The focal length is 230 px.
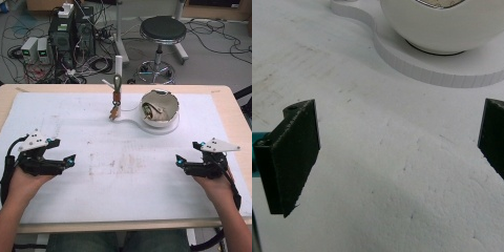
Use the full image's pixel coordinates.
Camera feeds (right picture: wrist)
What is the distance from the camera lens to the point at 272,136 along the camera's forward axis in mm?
77

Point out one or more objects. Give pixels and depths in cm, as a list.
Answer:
- bowl (449, 24): 18.0 cm

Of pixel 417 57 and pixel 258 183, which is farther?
pixel 417 57

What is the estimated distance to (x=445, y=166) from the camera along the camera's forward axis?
0.161 meters

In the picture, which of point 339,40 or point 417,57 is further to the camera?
point 339,40

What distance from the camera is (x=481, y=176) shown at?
157 mm

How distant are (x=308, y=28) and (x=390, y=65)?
0.121 m

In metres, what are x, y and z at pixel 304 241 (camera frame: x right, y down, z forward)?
(-0.041, 0.064, 0.127)

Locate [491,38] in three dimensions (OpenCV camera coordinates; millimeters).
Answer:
(101, -78, 199)

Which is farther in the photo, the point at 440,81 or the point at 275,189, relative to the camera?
the point at 440,81

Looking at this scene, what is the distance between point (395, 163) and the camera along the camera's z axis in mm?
162

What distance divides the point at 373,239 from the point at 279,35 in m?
0.247

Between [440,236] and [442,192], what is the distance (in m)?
0.028

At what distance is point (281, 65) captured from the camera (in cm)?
23.0

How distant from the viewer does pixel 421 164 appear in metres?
0.162

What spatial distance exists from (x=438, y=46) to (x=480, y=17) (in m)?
0.043

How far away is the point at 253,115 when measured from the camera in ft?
0.610

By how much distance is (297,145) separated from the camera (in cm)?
8.8
